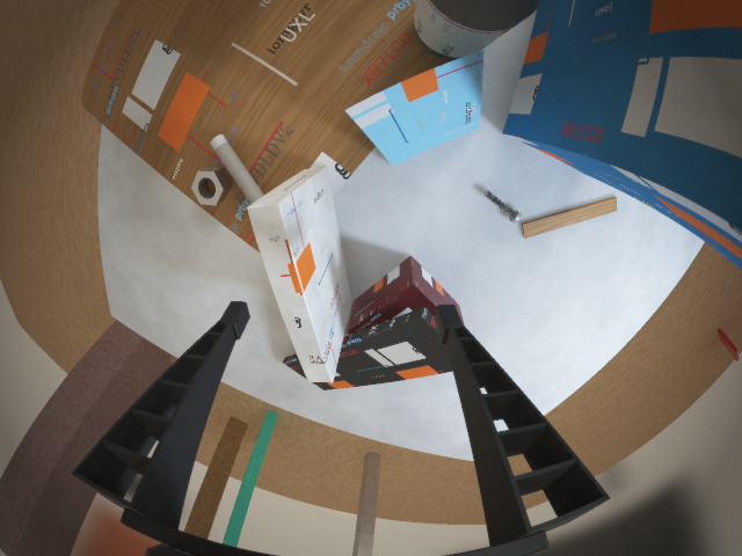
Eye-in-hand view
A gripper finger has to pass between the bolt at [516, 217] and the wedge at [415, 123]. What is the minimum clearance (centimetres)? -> 5.0 centimetres
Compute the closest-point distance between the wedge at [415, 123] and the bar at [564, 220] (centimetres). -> 9.3 centimetres
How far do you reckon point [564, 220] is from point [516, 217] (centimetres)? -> 5.5 centimetres
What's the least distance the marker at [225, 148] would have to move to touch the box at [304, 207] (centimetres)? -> 3.1 centimetres
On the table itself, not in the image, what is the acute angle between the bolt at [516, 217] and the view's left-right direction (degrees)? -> 31 deg
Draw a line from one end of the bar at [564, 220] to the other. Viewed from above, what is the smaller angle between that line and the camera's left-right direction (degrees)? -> 22 deg
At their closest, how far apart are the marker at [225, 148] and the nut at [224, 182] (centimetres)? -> 0.8 centimetres
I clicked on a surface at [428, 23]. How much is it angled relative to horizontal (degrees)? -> 90 deg
